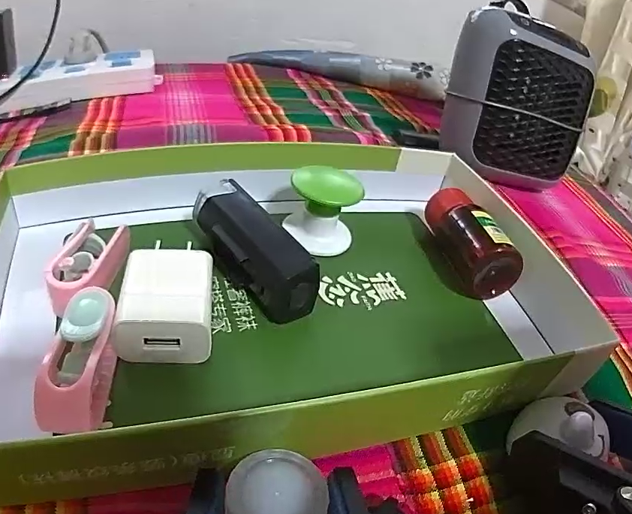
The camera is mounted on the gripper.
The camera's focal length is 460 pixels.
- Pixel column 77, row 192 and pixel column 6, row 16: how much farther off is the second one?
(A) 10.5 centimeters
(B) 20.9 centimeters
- (A)
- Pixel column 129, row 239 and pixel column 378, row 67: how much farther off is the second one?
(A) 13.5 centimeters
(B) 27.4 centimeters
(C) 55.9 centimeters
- (B)
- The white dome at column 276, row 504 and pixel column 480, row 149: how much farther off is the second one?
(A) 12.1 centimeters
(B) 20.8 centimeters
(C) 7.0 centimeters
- (B)
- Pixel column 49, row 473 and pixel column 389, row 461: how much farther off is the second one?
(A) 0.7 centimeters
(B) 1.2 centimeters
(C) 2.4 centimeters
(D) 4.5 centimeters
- (D)
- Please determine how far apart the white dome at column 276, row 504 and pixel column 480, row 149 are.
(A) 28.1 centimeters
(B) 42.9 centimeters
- (A)
